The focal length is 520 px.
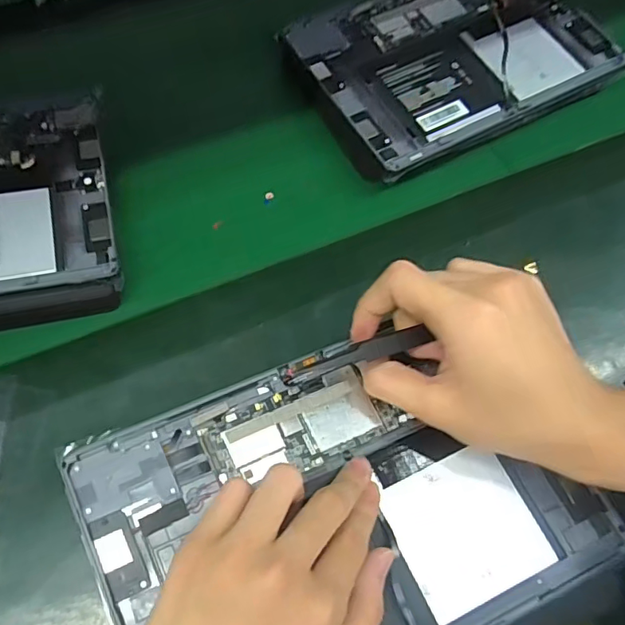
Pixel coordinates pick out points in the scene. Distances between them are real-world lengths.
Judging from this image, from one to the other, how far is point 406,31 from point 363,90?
0.085 m

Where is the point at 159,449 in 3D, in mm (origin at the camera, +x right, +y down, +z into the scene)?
(-80, 72, 256)

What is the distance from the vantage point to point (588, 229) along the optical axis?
0.435 m

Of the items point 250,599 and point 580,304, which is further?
point 580,304

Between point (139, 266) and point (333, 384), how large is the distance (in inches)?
6.72

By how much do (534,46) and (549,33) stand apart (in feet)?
0.079

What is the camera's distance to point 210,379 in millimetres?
333

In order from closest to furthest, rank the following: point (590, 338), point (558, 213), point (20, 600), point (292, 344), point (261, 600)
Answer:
point (261, 600) < point (20, 600) < point (292, 344) < point (590, 338) < point (558, 213)

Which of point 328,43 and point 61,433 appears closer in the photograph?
point 61,433

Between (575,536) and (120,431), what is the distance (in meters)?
0.246

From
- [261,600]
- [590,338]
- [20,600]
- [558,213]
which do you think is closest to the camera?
[261,600]

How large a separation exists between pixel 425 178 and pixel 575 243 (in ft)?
0.406

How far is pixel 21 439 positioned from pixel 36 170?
198 mm

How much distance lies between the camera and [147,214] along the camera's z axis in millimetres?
388

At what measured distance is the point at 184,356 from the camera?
1.105 ft

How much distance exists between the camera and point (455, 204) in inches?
17.67

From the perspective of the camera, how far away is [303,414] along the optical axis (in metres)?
0.278

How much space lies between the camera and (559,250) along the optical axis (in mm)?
418

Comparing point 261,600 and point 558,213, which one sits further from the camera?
point 558,213

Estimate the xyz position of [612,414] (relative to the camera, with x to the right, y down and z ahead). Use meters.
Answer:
(0.144, 0.052, 0.261)

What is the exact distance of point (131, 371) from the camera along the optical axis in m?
0.327

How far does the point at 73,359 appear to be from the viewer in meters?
0.321

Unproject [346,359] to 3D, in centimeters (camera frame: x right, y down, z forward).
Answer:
(1.8, 2.8, 29.0)
